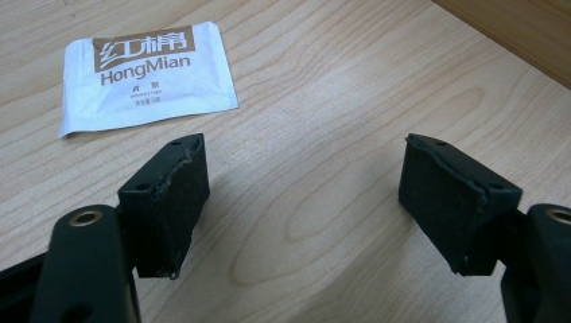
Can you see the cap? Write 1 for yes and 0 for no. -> 0
